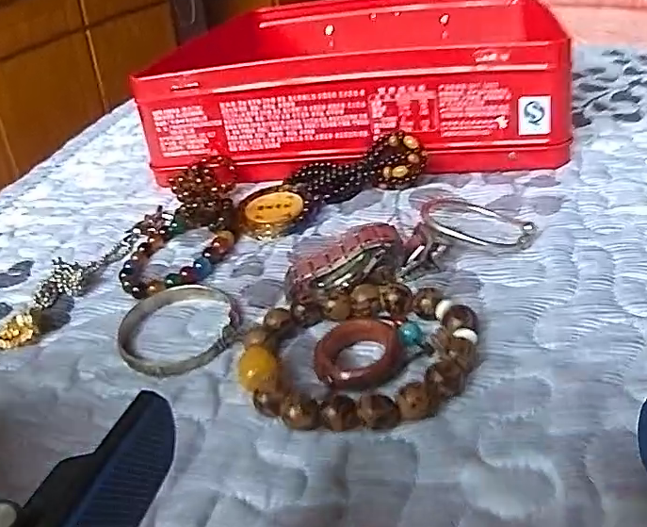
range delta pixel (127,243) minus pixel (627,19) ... -0.528 m
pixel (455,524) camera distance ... 0.129 m
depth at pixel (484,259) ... 0.226 m
